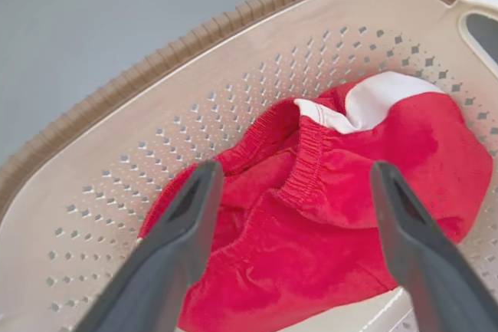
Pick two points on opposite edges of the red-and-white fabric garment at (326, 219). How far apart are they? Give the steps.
Actual size ≈ 15.0 cm
Endpoints: (281, 100), (357, 301)
Size in the image = √((357 − 281)² + (301 − 100)²) = 215 px
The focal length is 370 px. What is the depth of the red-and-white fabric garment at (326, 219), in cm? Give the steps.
Distance from the camera = focal length × actual size ÷ size in the image = 370 × 15.0 ÷ 215 = 25.8 cm
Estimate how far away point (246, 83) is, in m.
0.223
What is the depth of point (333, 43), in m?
0.235
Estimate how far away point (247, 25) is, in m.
0.189
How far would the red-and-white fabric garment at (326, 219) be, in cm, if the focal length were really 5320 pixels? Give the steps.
Distance from the camera = focal length × actual size ÷ size in the image = 5320 × 15.0 ÷ 215 = 371.2 cm
